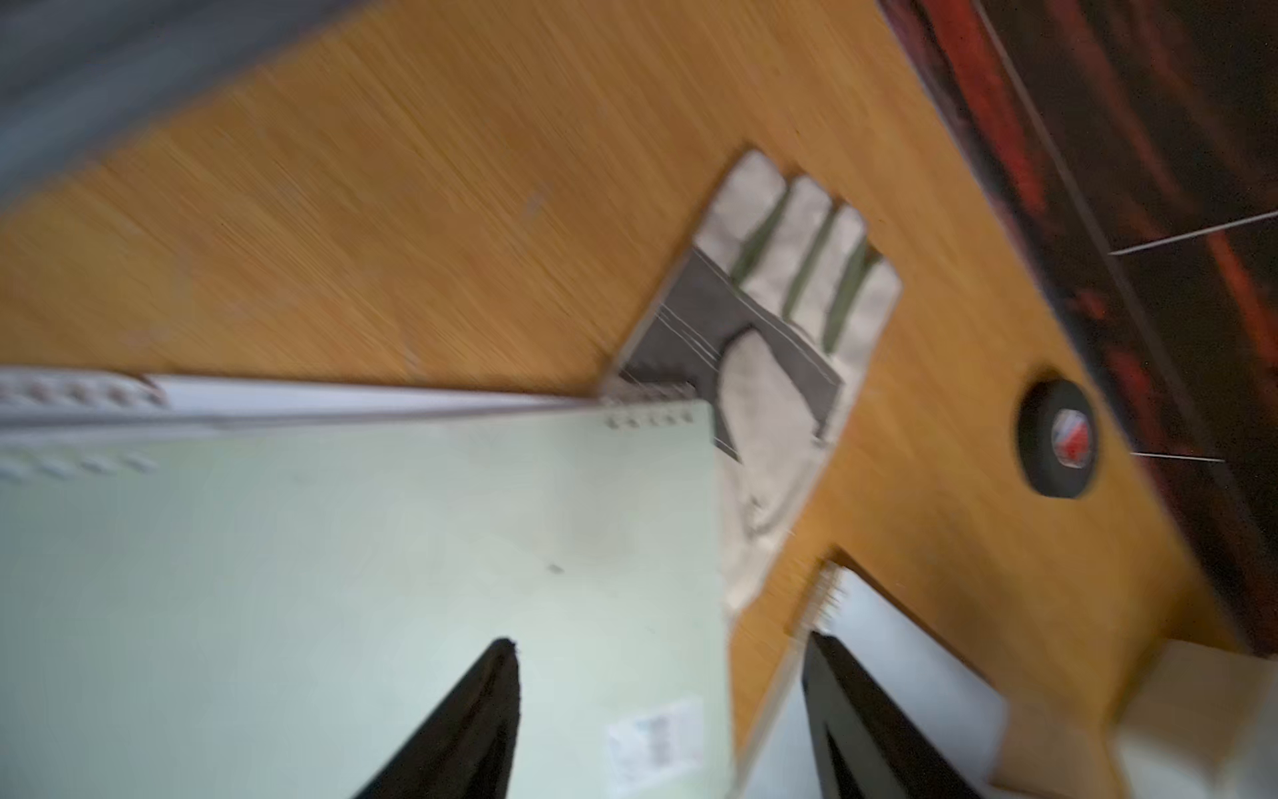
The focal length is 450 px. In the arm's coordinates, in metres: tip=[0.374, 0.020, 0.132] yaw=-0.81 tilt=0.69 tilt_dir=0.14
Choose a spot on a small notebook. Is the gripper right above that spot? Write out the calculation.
Small notebook: pixel (259, 589)
Going straight down, the gripper lands at: (539, 543)
Offset right in the picture ≈ -0.100 m
Offset up in the picture ≈ -0.006 m
Picture right, in the arm's axes = (cos(yaw), sin(yaw)) = (cos(-0.81), sin(-0.81)) = (0.689, -0.724)
Picture up, in the arm's axes = (-sin(yaw), cos(yaw)) = (0.724, 0.689)
Move = offset right * picture right + offset up * picture up = -0.100 * (0.689, -0.724) + (-0.006) * (0.724, 0.689) = (-0.073, 0.068) m
Goal = tip + move = (0.374, 0.020) + (-0.073, 0.068) = (0.301, 0.088) m
Distance to move = sqrt((-0.073)^2 + 0.068^2) = 0.100 m
Lined up (within 0.02 m)? 0.100 >= 0.02, so no
